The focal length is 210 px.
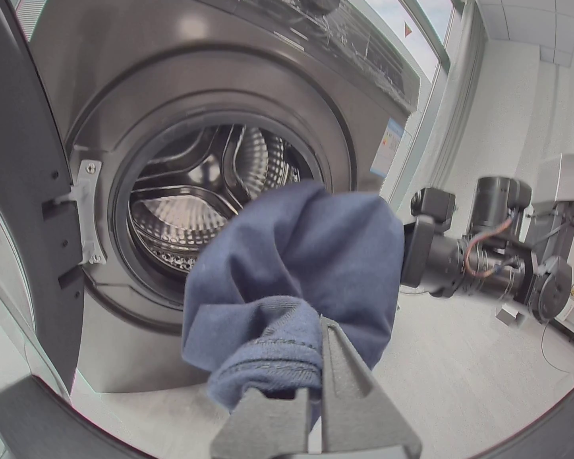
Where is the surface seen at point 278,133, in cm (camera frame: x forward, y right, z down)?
(24.7, -1.2, -12.2)

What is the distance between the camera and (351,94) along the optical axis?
259 millimetres

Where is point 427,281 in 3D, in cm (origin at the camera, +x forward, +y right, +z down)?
(16.6, 12.9, 5.1)

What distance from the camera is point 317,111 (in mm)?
257

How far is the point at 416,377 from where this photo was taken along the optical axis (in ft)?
1.995

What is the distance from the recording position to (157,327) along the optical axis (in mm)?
304

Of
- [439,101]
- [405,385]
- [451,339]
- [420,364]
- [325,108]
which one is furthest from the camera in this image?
[439,101]

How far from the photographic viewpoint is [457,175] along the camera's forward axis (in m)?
1.609

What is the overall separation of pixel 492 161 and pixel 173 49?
94.12 inches

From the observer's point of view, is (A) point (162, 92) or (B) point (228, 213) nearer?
(A) point (162, 92)

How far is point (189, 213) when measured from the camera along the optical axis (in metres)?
0.528

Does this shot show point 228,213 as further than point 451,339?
No

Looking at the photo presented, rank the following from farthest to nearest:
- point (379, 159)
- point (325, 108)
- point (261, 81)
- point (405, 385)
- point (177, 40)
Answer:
point (405, 385)
point (379, 159)
point (325, 108)
point (261, 81)
point (177, 40)

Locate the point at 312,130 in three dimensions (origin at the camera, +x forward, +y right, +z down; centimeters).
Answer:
(27.2, 3.4, -14.0)

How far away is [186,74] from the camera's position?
6.64 inches

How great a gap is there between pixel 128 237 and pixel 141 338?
186 millimetres

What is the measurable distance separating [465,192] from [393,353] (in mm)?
1787

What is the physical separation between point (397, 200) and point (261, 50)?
6.011 feet

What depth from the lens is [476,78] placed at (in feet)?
3.934

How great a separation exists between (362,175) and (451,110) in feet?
5.563

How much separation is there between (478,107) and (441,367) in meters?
2.296

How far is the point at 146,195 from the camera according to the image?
461 millimetres
